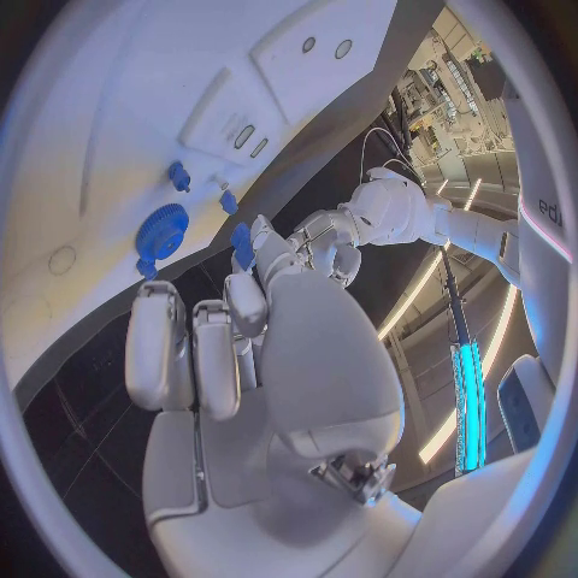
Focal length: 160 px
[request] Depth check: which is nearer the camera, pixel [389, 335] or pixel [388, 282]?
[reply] Pixel [388, 282]
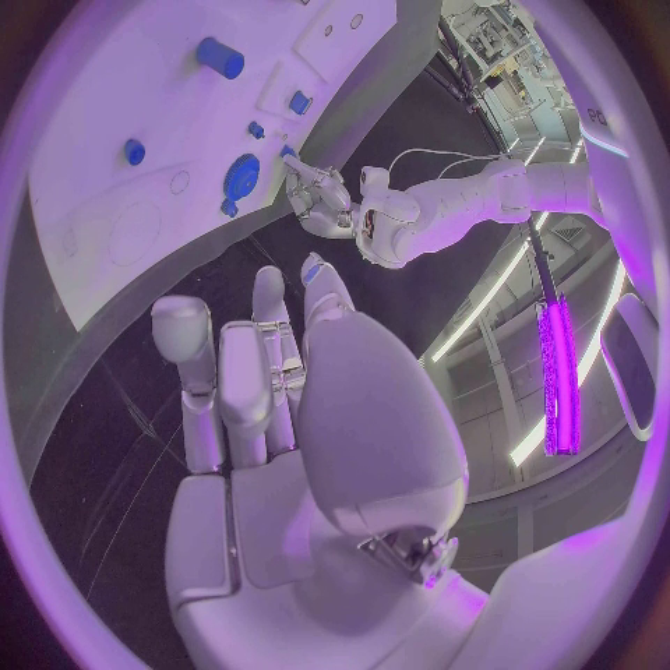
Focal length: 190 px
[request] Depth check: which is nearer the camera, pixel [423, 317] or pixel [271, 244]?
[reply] Pixel [271, 244]
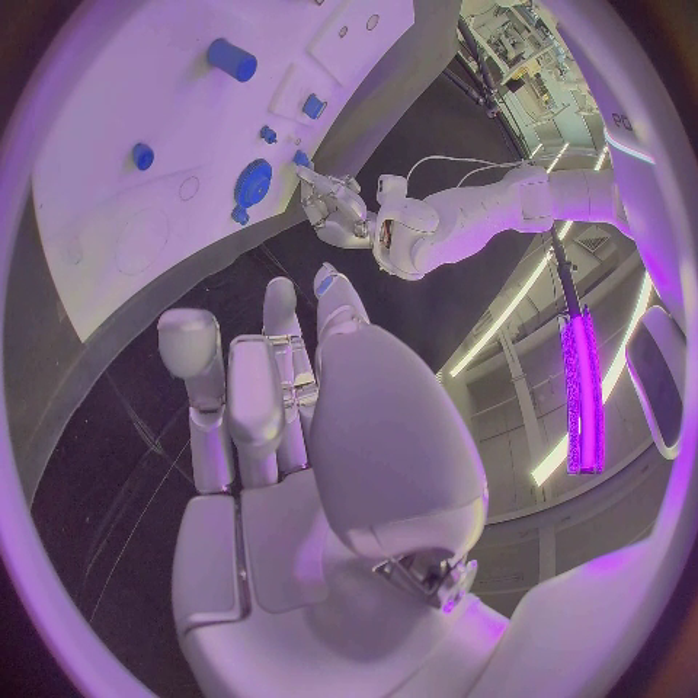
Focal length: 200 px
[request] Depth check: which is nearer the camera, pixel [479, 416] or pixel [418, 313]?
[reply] Pixel [418, 313]
